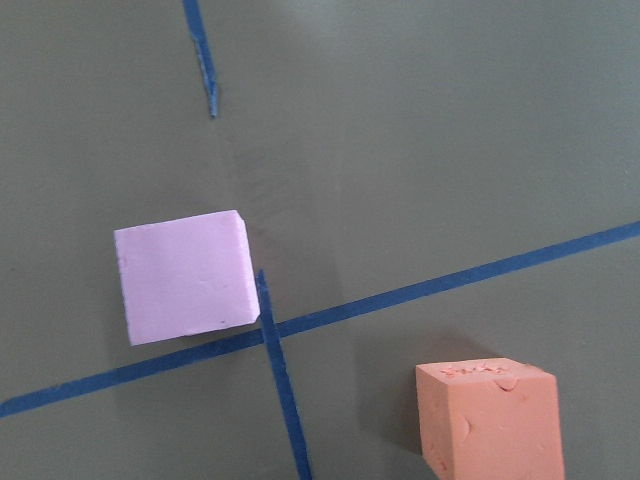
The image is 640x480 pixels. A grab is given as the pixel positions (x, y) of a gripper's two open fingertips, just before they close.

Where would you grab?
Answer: [[119, 289], [270, 262]]

